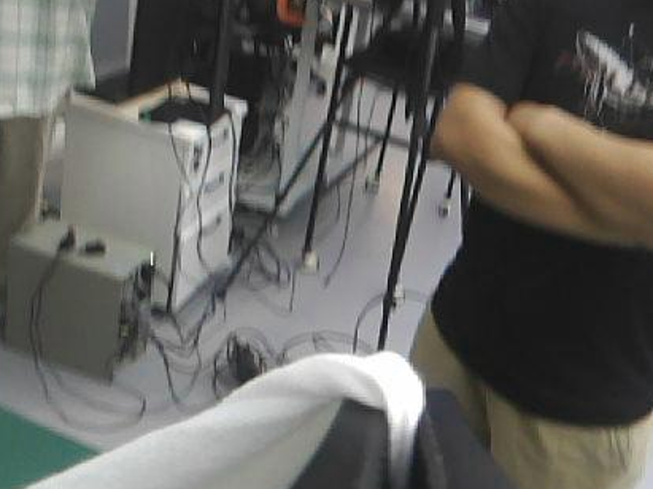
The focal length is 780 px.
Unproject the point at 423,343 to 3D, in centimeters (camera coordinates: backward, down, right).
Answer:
(-117.6, 15.0, 14.6)

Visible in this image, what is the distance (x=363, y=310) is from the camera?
8.990 feet

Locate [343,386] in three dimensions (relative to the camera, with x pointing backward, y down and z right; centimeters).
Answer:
(-11.2, 2.0, 0.3)

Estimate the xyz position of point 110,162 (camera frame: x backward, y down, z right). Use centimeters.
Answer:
(-229.6, -23.3, -61.1)

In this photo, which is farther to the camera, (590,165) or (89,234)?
(89,234)

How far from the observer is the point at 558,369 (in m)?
0.95

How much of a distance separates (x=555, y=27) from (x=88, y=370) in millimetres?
1743

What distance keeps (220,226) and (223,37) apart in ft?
2.05

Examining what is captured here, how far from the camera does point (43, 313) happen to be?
2.20 meters

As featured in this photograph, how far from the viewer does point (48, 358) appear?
2.25 m

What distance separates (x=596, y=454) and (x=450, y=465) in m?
0.98

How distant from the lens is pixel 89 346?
2197 millimetres

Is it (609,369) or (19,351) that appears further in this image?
(19,351)

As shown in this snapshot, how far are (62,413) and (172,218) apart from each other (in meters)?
0.60

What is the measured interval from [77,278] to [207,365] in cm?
45.5

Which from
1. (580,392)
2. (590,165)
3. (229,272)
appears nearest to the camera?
(590,165)

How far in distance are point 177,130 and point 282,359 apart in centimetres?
74.5

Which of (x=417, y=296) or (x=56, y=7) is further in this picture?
(x=417, y=296)

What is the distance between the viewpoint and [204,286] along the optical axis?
2.63 m

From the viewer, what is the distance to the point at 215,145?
239.6 centimetres

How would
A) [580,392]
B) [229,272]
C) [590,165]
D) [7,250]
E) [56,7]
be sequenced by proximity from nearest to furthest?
[590,165] → [580,392] → [56,7] → [7,250] → [229,272]

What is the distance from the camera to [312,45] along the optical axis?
3.01 m

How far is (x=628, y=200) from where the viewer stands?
0.72 m
